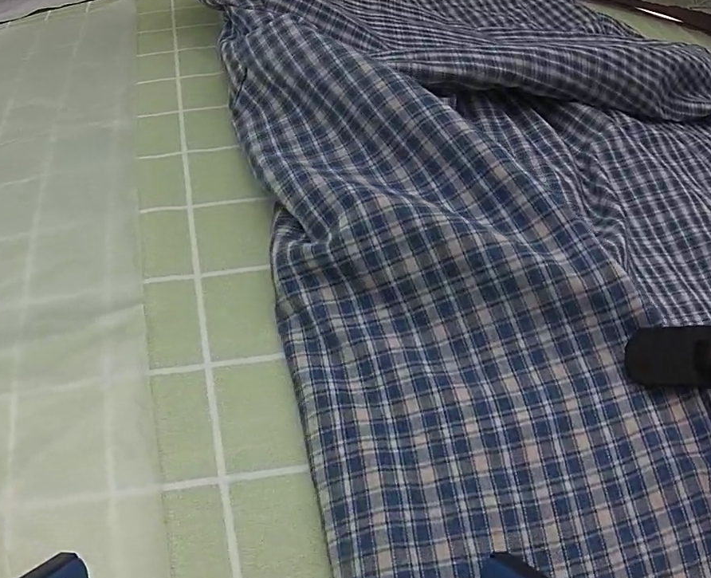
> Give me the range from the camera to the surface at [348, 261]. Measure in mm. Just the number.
235
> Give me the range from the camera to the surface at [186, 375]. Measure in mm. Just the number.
207
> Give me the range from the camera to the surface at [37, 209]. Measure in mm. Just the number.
265
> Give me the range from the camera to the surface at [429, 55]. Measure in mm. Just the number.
331
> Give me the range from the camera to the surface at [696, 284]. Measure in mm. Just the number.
285
